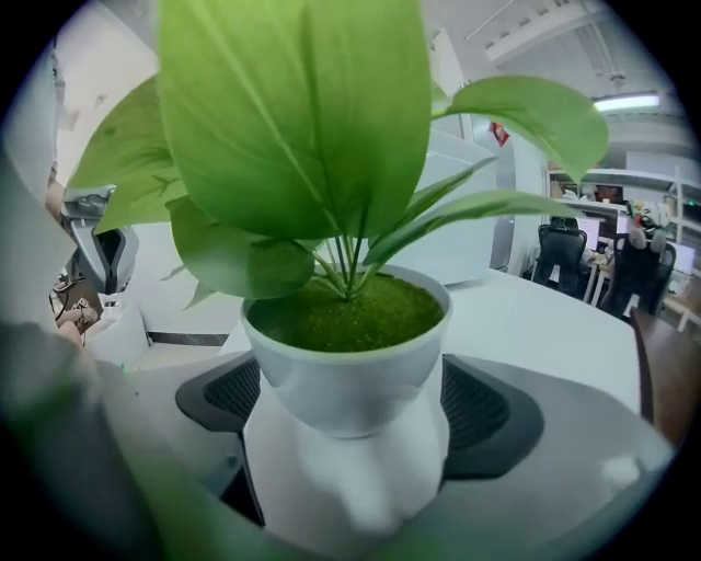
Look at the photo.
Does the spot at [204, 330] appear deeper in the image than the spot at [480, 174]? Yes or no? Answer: yes
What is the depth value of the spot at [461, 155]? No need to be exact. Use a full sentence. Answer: The camera sees the spot at [461, 155] at a depth of 0.20 m.
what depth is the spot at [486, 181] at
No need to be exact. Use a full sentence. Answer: The estimated depth of the spot at [486, 181] from the camera is 0.22 m.
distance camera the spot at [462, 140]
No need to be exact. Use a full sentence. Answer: The spot at [462, 140] appears at a camera distance of 0.19 m.
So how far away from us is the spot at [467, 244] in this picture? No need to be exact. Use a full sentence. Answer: The z-distance from the camera to the spot at [467, 244] is 0.24 m.
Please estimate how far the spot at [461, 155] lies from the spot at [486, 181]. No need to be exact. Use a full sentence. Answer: The segment joining the spot at [461, 155] and the spot at [486, 181] has a length of 0.07 m.
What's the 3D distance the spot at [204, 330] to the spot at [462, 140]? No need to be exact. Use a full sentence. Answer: Going straight from the spot at [204, 330] to the spot at [462, 140] covers 1.73 m.
